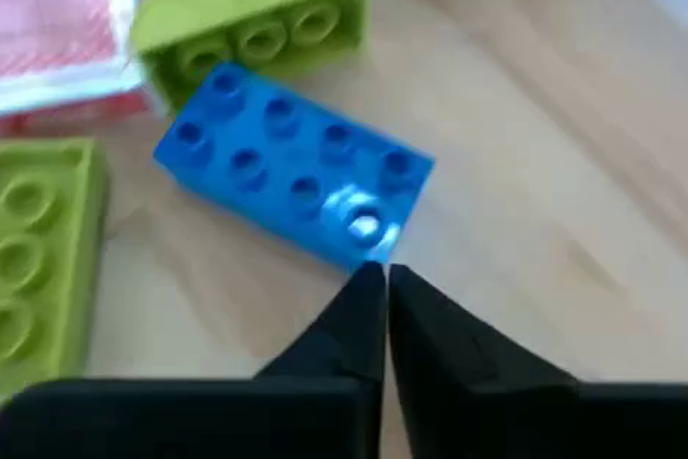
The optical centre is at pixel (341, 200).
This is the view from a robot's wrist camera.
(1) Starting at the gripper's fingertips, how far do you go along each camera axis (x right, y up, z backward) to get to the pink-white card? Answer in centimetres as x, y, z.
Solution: (-10.3, 7.0, -2.4)
